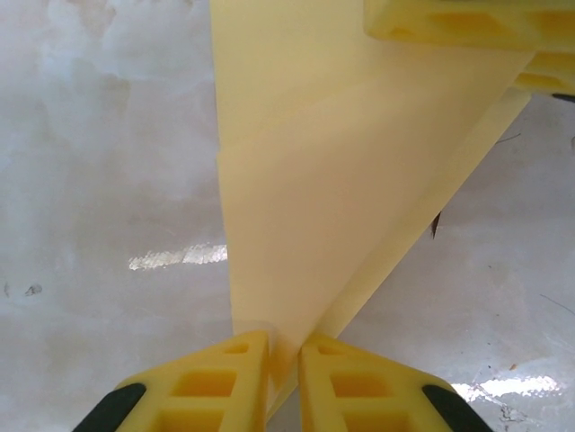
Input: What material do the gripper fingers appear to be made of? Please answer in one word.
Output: Plastic
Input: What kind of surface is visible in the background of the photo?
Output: A shiny, pale grey surface with marks
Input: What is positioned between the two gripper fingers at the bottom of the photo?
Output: The lower end of a folded sheet is between the two gripper fingers.
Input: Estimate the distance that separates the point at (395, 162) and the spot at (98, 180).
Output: They're about 9.5 cm apart.
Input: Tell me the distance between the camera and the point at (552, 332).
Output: Maybe 10.2 cm.
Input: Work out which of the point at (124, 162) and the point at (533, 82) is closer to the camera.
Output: It's the point at (533, 82).
